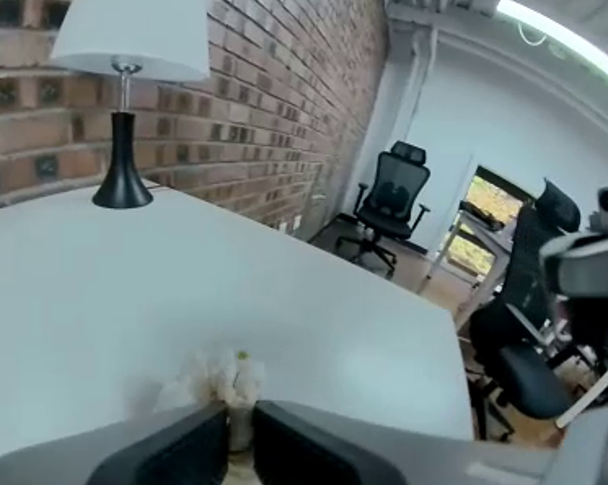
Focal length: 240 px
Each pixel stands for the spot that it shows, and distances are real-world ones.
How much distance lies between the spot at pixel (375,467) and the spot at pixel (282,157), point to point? Around 1.134 metres.
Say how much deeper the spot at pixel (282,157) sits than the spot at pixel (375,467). Something like 1.041 metres.
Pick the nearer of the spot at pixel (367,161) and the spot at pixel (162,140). The spot at pixel (162,140) is closest.
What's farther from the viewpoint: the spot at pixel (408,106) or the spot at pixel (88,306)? The spot at pixel (408,106) is farther.
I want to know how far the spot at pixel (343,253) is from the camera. I'd say 2.396 metres.
